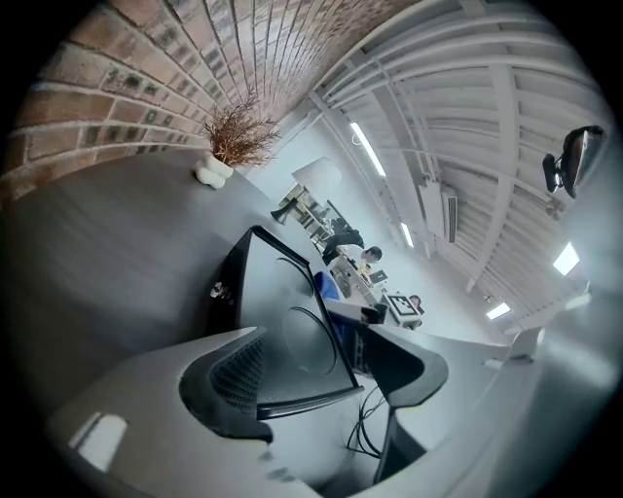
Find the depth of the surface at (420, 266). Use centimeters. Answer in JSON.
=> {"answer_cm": 395.6}
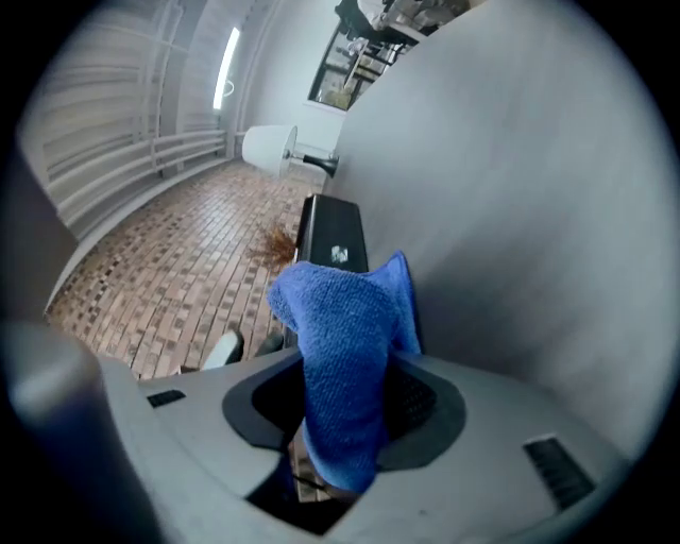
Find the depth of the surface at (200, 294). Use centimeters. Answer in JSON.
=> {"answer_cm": 62.3}
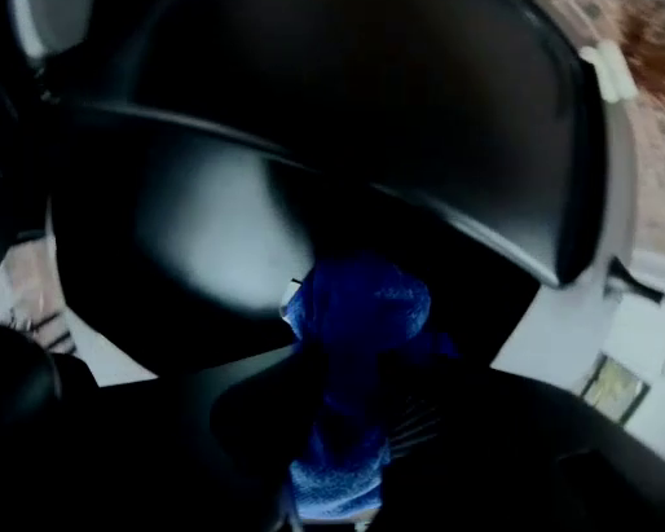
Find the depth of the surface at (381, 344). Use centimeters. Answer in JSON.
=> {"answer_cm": 9.4}
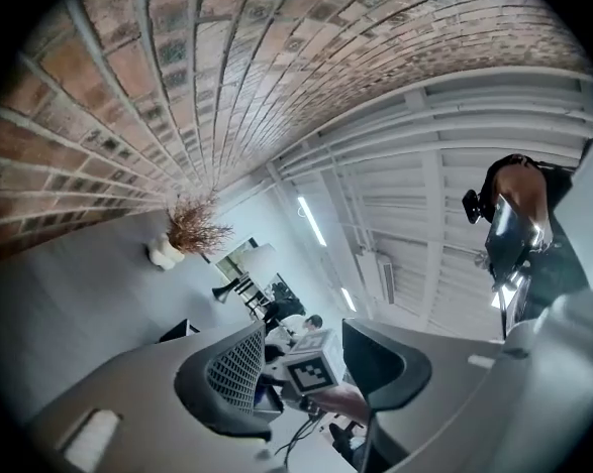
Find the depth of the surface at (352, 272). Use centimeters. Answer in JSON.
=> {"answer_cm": 383.3}
